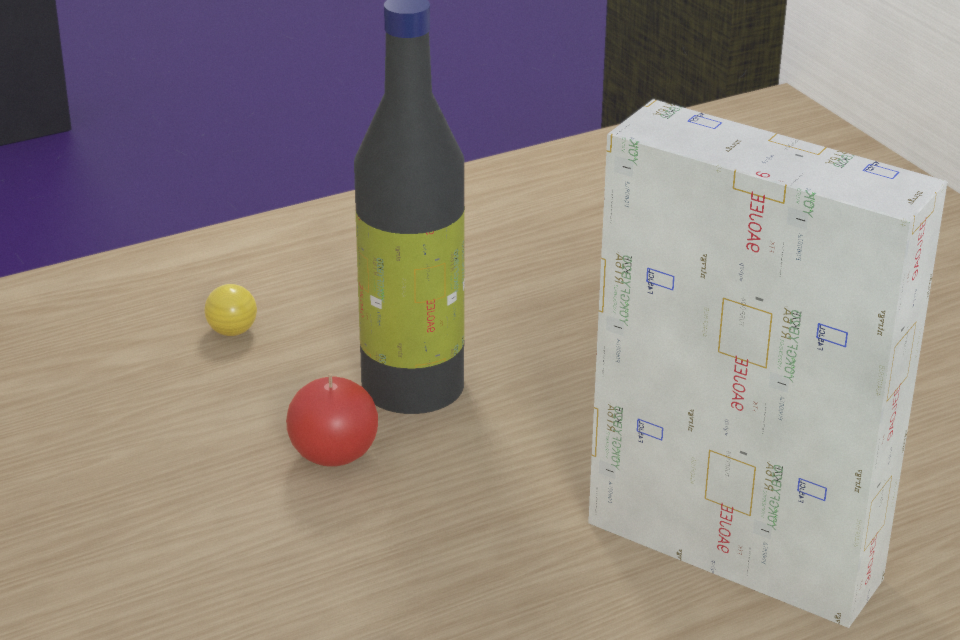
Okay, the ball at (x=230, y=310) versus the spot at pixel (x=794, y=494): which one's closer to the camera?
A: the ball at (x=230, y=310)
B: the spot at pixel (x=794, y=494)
B
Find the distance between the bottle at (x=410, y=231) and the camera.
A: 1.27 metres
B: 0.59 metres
A
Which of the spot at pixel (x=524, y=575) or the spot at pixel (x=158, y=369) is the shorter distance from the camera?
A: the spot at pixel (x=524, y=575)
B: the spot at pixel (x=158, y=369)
A
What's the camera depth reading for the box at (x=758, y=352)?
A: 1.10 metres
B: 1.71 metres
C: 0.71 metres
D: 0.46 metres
A
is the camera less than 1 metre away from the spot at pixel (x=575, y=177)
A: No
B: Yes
A
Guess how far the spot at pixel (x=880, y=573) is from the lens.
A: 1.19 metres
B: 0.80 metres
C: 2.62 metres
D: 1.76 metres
A
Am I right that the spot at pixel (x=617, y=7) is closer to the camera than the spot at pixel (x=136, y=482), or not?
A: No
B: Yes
A
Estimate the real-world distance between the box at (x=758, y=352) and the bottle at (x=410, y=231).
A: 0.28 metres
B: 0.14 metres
A
